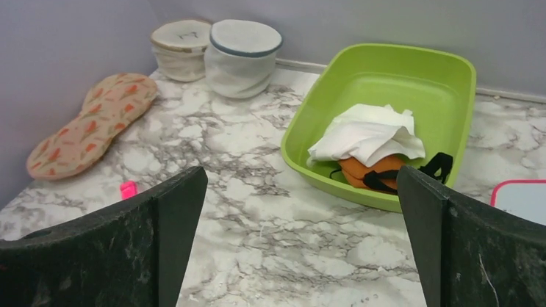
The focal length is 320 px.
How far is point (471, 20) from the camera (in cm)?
58.1
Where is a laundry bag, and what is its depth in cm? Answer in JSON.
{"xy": [181, 57], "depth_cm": 76.9}
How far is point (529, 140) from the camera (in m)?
0.555
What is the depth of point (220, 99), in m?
0.758
